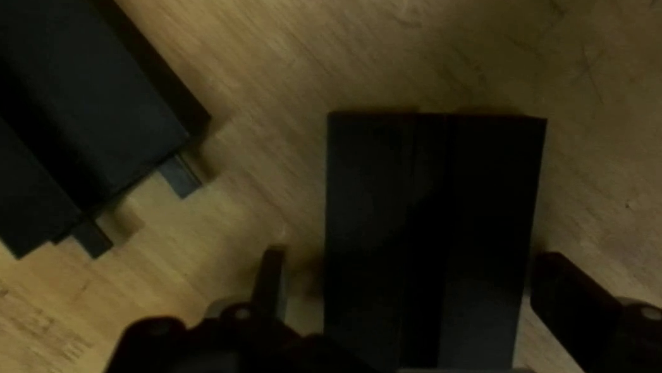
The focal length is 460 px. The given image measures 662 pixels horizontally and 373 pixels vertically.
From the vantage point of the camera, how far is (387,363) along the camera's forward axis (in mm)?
152

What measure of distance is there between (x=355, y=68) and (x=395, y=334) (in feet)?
0.28

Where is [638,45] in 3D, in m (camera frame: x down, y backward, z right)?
(-0.043, -0.143, 0.093)

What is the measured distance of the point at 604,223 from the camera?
0.516 ft

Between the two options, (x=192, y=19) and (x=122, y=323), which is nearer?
(x=192, y=19)

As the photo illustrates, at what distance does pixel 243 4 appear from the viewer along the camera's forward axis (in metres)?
0.14

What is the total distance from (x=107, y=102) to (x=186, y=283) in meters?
0.07

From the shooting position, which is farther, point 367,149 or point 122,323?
point 122,323

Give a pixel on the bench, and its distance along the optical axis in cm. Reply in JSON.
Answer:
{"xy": [271, 56], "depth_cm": 14.5}

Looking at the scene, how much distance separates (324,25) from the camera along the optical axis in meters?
0.14

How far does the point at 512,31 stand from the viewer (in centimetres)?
14.3

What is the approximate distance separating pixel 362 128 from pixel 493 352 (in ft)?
0.28

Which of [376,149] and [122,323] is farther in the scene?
[122,323]

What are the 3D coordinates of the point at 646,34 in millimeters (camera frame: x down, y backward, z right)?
(-45, -143, 94)

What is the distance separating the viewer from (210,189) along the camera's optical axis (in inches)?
6.12

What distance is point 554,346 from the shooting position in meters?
0.17

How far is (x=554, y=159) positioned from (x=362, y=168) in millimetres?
64

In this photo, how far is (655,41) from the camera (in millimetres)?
143
